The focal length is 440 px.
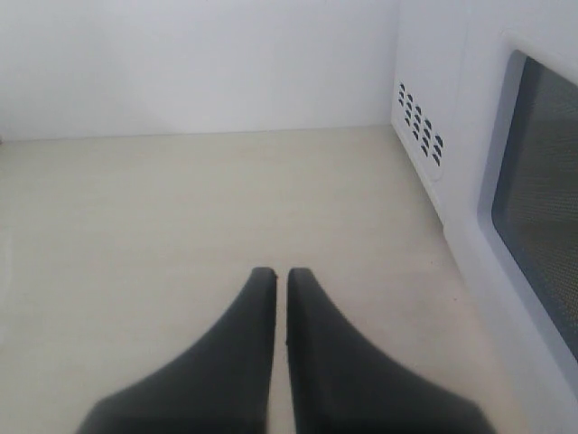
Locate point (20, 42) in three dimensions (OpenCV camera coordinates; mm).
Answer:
(-352, -204, 591)

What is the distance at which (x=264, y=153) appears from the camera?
61.7cm

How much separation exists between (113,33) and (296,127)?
0.274 metres

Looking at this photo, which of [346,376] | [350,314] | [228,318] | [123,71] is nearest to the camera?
[346,376]

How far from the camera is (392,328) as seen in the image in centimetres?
34.9

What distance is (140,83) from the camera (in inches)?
24.47

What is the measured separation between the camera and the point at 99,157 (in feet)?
2.066

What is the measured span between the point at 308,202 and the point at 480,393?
10.43 inches

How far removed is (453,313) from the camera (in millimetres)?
359

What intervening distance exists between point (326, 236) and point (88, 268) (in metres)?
0.232

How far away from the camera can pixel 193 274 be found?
1.357ft

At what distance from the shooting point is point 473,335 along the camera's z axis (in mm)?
339

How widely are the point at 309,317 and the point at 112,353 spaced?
0.304 meters

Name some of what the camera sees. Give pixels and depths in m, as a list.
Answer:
- bench [136, 227]: 0.482 m

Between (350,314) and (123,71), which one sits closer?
(350,314)

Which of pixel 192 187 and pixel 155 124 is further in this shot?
pixel 155 124

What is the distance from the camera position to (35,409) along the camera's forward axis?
30.6 cm

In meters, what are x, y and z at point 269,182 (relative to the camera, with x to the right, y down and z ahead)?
(-0.022, -0.018, 0.550)
